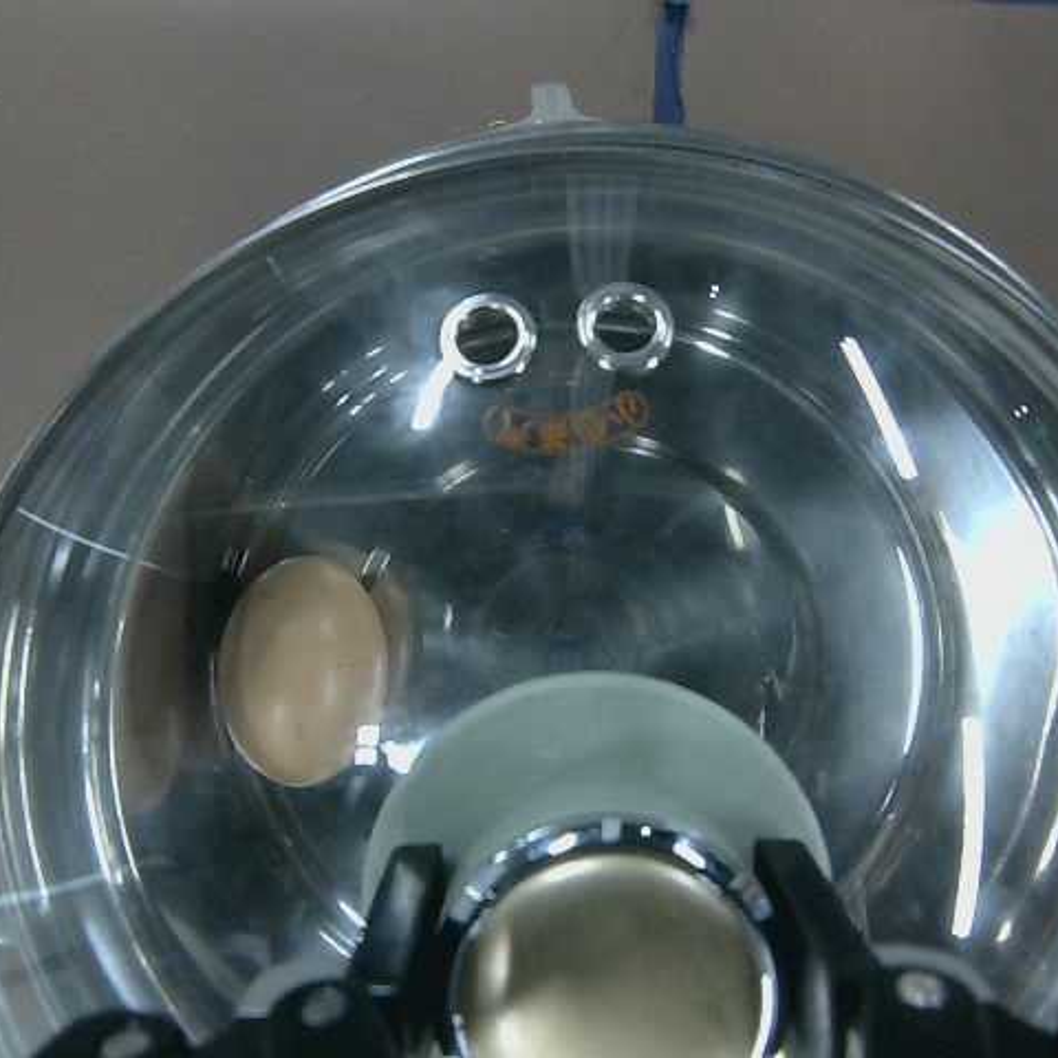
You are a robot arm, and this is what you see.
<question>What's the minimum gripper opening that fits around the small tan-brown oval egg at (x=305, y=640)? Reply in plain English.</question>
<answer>4.1 cm, roughly.</answer>
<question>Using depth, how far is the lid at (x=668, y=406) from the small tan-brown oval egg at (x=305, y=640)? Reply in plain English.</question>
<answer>About 10.8 cm, straight-line.</answer>
